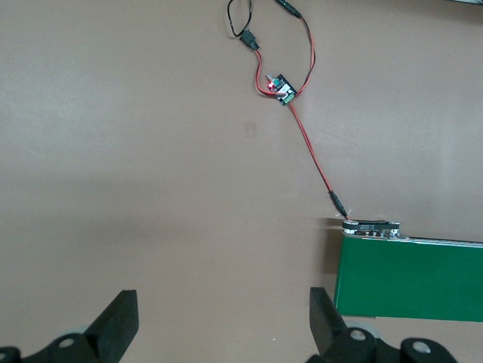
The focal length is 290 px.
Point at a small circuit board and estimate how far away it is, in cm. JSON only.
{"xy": [279, 85], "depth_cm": 54.5}
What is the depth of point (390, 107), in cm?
56.9
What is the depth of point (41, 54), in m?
0.523
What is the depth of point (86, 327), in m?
0.589
